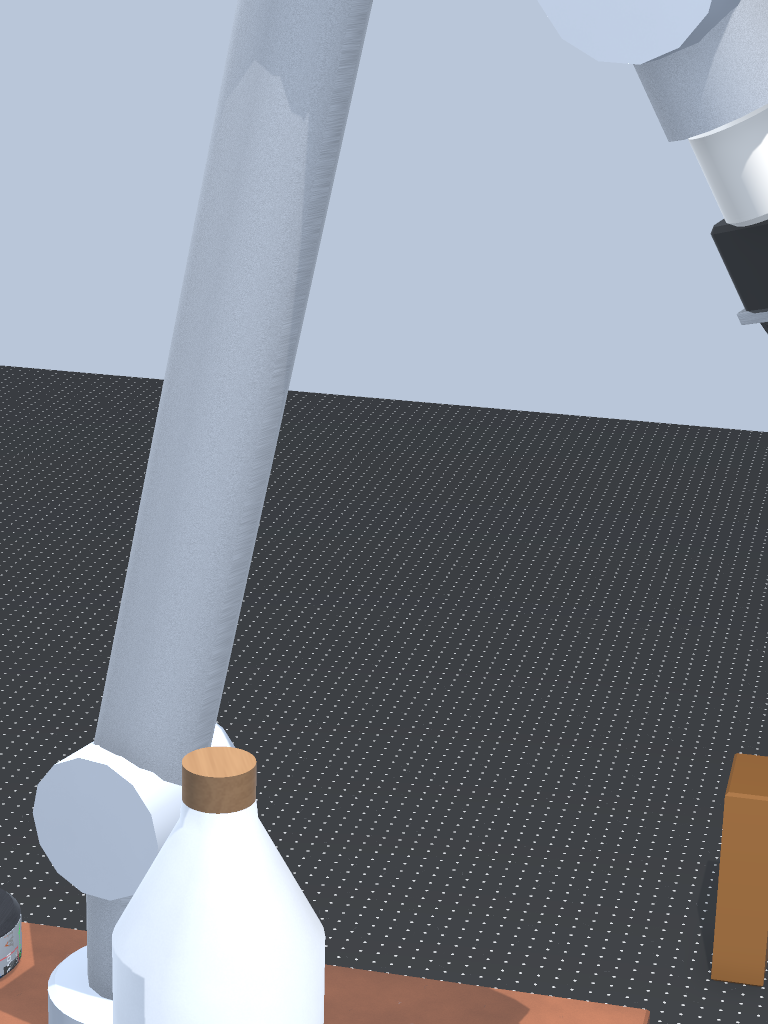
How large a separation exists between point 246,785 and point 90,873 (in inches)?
13.97

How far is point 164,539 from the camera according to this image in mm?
1197

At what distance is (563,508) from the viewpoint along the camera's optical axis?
4.98 m

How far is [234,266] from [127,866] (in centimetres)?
33.6

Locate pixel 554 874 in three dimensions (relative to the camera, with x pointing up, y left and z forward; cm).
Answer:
(-52.2, -24.5, 337.5)

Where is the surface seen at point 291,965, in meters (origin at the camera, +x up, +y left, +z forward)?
(-0.182, 0.037, 0.941)

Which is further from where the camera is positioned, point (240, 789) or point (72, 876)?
point (72, 876)

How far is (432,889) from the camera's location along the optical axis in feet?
10.90

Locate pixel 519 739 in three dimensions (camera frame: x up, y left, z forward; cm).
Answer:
(-37.1, -22.1, 382.7)

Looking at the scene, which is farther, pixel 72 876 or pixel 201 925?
pixel 72 876

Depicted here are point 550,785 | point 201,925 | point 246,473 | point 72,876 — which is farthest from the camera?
point 550,785

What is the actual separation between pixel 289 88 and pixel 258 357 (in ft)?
0.45

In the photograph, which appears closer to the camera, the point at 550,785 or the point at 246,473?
the point at 246,473

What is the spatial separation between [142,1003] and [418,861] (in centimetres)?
248.7

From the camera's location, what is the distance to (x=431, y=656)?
4163mm

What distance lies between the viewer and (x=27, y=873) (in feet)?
10.96

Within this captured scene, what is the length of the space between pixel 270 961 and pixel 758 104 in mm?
398

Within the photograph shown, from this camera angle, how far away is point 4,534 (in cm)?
473.5

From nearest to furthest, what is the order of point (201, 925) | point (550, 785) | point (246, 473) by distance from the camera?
1. point (201, 925)
2. point (246, 473)
3. point (550, 785)

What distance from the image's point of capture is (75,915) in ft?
10.58

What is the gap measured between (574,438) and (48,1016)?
4.23 metres

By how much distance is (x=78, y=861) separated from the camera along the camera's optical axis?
49.91 inches

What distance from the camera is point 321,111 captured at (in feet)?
3.63
